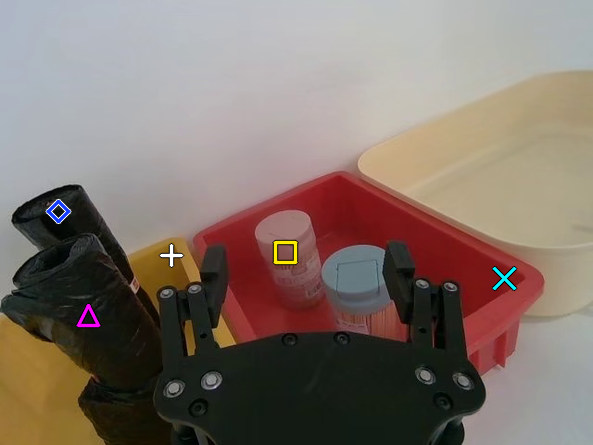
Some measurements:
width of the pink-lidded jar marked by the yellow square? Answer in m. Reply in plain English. The physical width of the pink-lidded jar marked by the yellow square comes out to 0.046 meters.
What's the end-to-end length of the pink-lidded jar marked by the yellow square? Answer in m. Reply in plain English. From one end to the other, the pink-lidded jar marked by the yellow square is roughly 0.089 meters.
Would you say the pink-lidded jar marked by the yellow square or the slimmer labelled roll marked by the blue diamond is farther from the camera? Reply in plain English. Between the pink-lidded jar marked by the yellow square and the slimmer labelled roll marked by the blue diamond, the object deeper in the scene is the pink-lidded jar.
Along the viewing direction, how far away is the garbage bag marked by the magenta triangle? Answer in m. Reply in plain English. In this image, the depth of the garbage bag marked by the magenta triangle is roughly 0.189 meters.
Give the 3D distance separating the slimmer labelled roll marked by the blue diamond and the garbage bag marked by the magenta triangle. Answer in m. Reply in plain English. From the slimmer labelled roll marked by the blue diamond to the garbage bag marked by the magenta triangle it is 0.099 meters.
